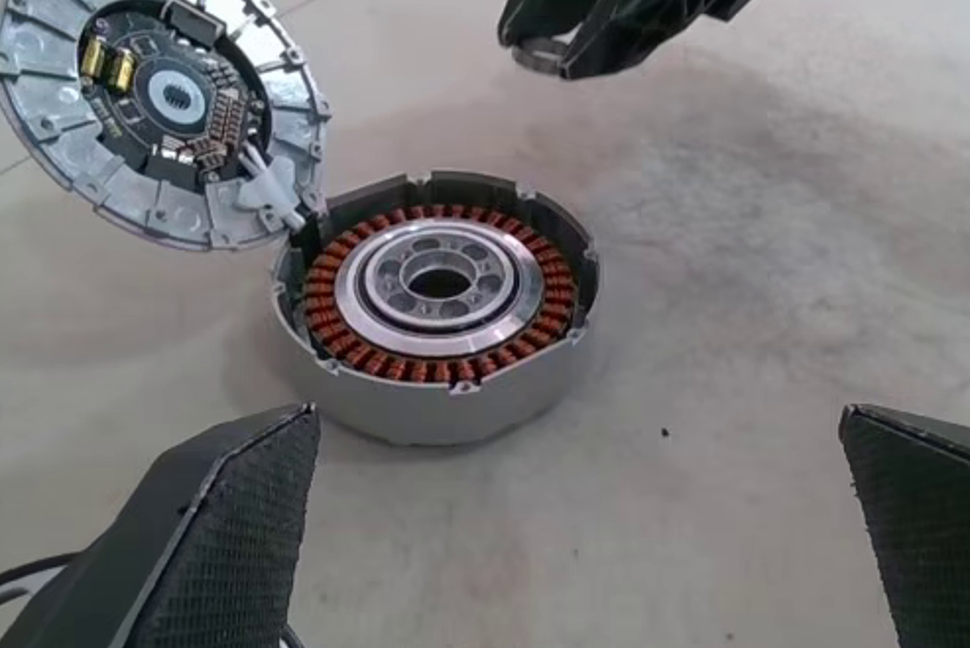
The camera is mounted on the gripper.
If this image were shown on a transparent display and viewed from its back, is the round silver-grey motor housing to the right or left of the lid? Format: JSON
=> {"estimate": "left"}
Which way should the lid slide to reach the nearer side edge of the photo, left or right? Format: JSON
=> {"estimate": "left"}
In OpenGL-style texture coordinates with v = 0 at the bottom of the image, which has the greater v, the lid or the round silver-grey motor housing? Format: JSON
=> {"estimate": "the lid"}
